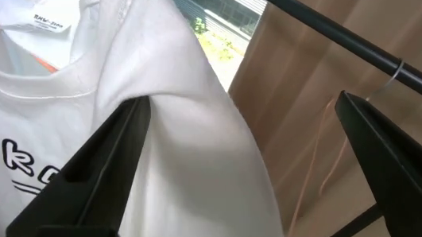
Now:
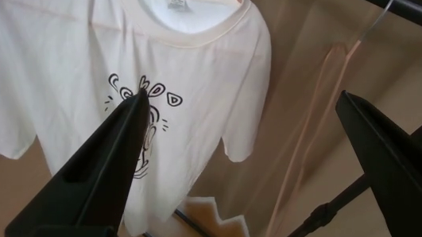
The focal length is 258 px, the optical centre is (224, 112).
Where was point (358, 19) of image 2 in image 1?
[359, 77]
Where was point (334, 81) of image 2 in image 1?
[333, 129]
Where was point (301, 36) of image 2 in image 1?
[307, 86]
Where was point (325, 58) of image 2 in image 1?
[327, 107]
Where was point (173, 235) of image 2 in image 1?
out of view
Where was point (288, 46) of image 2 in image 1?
[293, 93]
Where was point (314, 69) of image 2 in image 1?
[315, 116]
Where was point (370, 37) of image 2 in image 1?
[369, 94]
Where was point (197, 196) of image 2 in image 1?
hidden
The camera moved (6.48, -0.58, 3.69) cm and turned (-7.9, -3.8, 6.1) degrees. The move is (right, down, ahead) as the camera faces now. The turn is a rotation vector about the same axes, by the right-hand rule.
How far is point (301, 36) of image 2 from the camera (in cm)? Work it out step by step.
Match in image 1: (307, 86)
Lens distortion: small
Without the rotation = (307, 86) rotated by (7.9, 3.8, -6.1) degrees = (323, 38)
Disparity in x = 323 - 301 = 22 px
Pixels from centre = 323 - 224 = 99 px
Depth = (focal length · move right - pixels from centre · move ahead) / disparity = (258 · 6.48 - 99 · 3.69) / 22 = (1671.84 - 365.31) / 22 = 1306.53 / 22 = 59.4 cm
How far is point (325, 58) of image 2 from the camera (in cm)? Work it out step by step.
Match in image 1: (327, 107)
Lens distortion: small
Without the rotation = (327, 107) rotated by (7.9, 3.8, -6.1) degrees = (346, 58)
Disparity in x = 346 - 325 = 21 px
Pixels from centre = 346 - 224 = 122 px
Depth = (focal length · move right - pixels from centre · move ahead) / disparity = (258 · 6.48 - 122 · 3.69) / 21 = (1671.84 - 450.18) / 21 = 1221.66 / 21 = 58.2 cm
